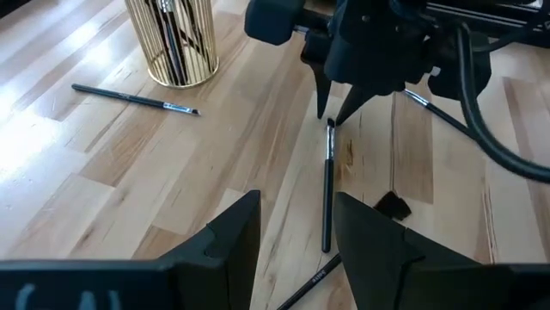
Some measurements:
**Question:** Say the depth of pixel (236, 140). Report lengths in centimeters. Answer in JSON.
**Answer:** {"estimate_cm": 27.1}

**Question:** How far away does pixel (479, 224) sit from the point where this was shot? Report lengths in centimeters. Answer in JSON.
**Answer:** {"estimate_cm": 23.7}

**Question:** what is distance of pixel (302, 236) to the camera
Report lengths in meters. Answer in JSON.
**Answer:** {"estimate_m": 0.222}

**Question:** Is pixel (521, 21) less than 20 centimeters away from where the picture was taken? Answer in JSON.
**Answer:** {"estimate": false}

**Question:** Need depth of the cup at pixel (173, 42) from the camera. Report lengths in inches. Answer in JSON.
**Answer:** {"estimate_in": 10.8}

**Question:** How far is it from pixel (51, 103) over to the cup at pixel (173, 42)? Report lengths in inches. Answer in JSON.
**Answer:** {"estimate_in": 5.6}

